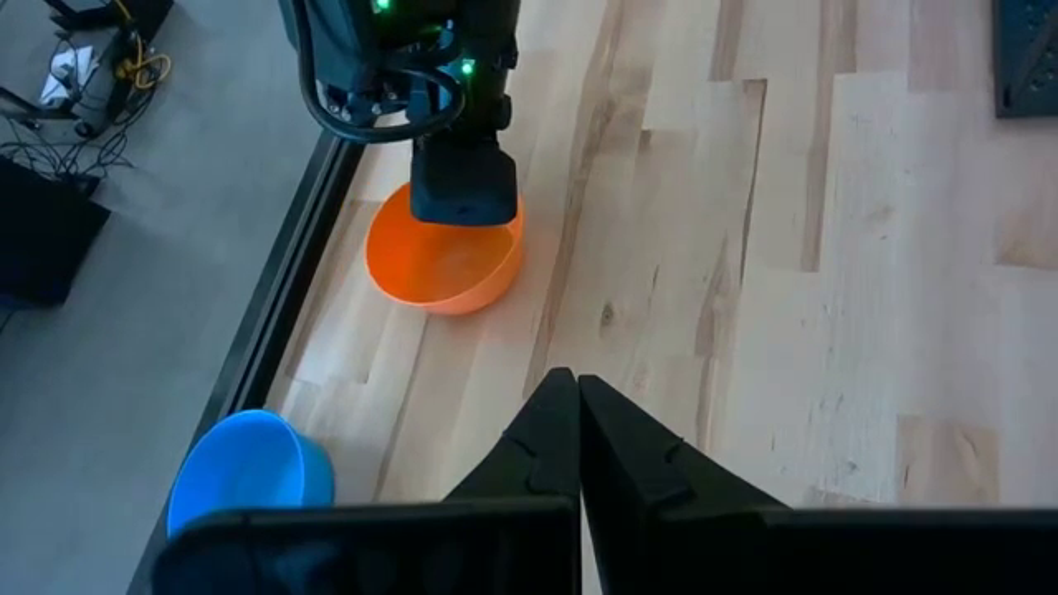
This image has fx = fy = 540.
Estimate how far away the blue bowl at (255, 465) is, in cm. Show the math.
True size ≈ 11.2 cm
Edges: (175, 480), (323, 451)
Apparent size = sqrt((323 - 175)^2 + (480 - 451)^2) = 151 px
Distance from the camera = focal length * true size / apparent size = 540 * 11.2 / 151 = 40.1 cm
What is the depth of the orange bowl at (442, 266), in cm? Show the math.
True size ≈ 12.3 cm
Edges: (366, 240), (519, 263)
Apparent size = sqrt((519 - 366)^2 + (263 - 240)^2) = 155 px
Distance from the camera = focal length * true size / apparent size = 540 * 12.3 / 155 = 42.9 cm
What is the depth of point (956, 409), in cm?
28.1
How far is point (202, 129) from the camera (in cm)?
237.5
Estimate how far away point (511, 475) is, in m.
0.065
